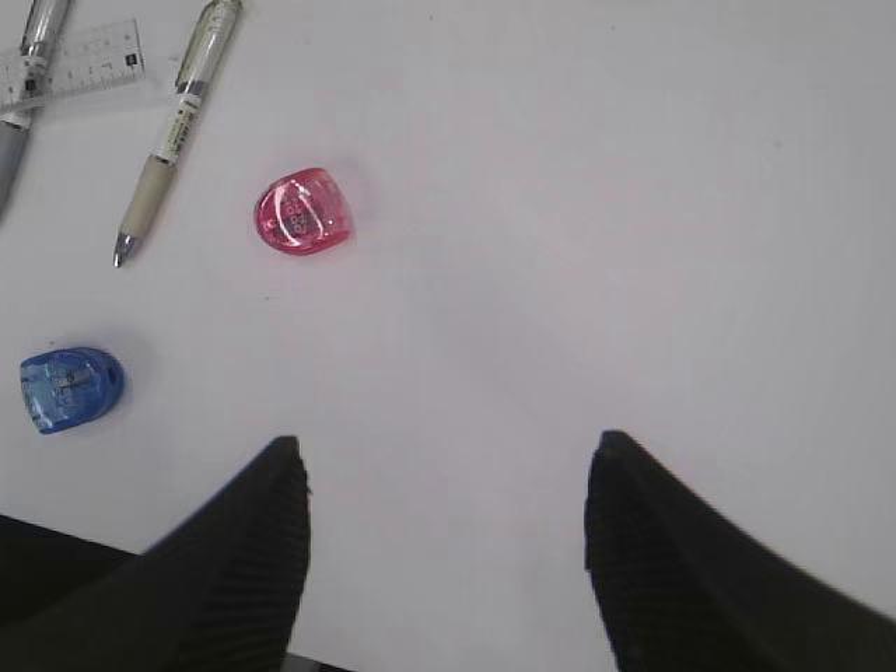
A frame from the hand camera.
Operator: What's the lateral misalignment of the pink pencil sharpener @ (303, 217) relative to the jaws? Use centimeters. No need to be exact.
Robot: 6 cm to the left, approximately.
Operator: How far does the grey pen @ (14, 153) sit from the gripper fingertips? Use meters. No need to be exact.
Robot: Looks like 0.30 m.
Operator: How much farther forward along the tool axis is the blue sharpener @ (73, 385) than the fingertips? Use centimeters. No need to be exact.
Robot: Around 18 cm to go.
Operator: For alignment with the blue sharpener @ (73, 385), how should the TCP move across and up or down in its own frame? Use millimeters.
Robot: It's 164 mm to the left and 88 mm down in the gripper's frame.
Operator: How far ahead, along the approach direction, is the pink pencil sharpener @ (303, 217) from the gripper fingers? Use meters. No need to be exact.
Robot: 0.21 m ahead.
